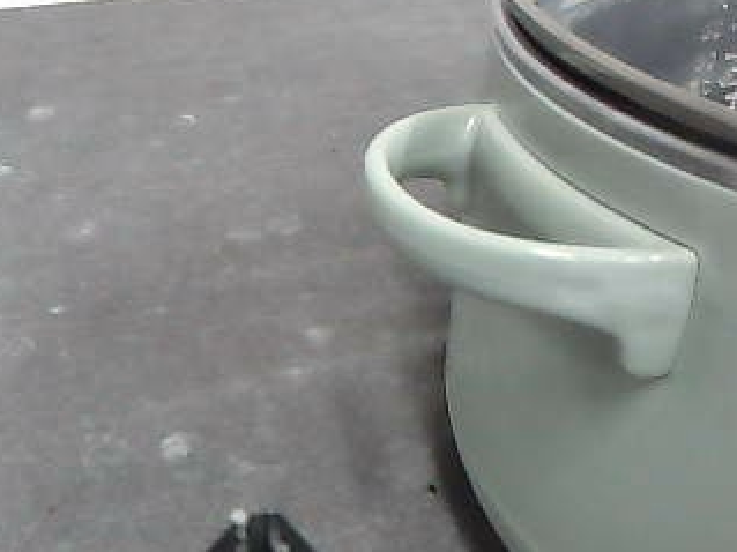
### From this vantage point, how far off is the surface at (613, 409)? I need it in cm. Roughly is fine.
20 cm

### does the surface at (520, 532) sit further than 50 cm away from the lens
no

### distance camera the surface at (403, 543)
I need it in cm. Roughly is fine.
29 cm

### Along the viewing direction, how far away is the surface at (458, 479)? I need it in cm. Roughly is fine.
31 cm

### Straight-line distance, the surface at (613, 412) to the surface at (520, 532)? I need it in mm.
55 mm

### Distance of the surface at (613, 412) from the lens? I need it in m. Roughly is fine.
0.20 m

